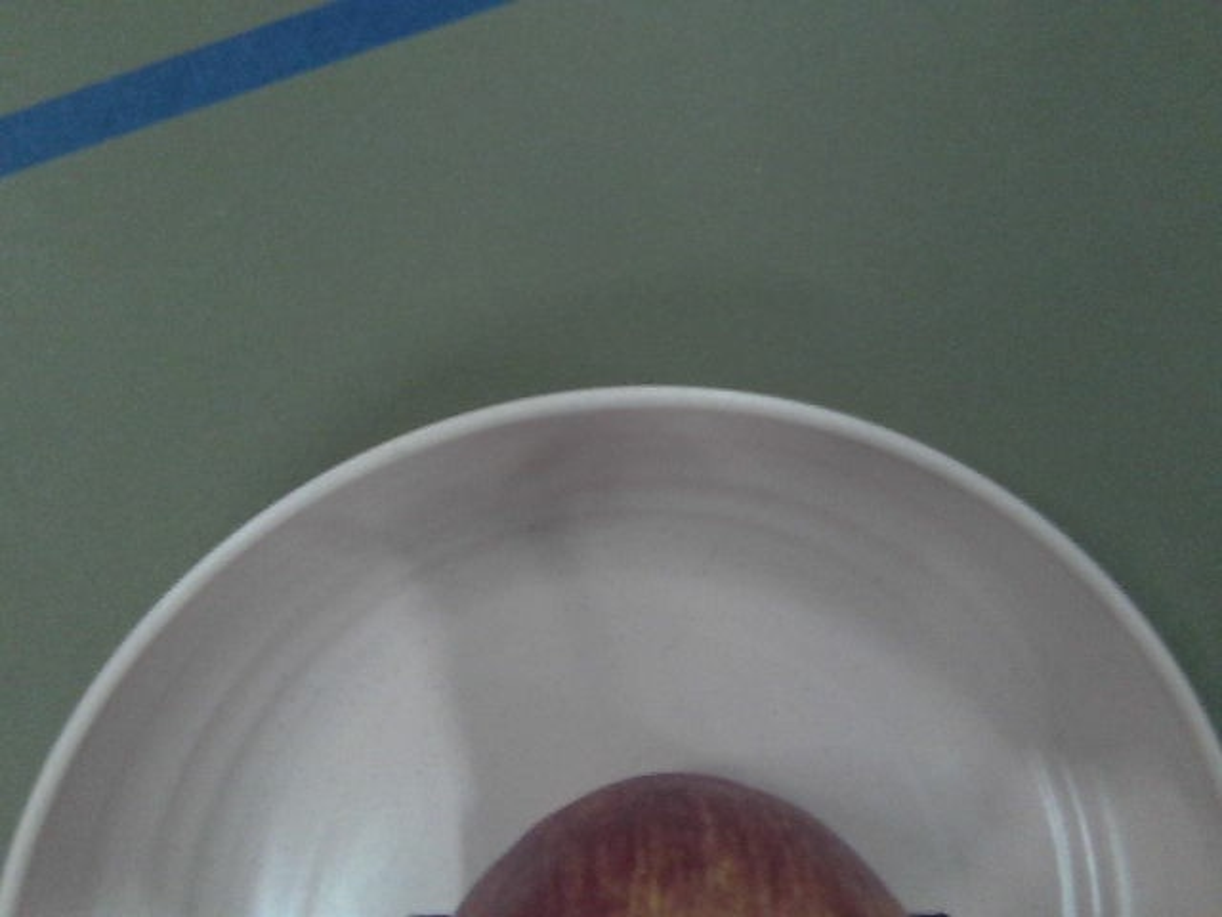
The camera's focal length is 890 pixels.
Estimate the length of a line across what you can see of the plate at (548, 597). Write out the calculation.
Physical size ≈ 16.4 cm
Edge pixels: (119, 652), (1165, 652)
Apparent size = 1165 − 119 = 1046 px
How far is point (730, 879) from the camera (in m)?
0.115
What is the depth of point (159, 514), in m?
0.162
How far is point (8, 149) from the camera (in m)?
0.159
